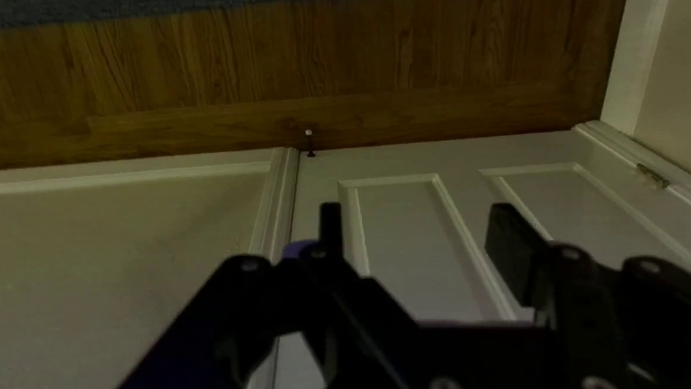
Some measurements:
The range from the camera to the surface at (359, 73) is 1.230 m.
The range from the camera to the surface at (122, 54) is 1.167 m.
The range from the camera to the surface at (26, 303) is 0.771 m.
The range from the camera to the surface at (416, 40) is 1.198 m.
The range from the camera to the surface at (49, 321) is 0.727 m.
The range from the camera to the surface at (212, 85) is 1.223 m.
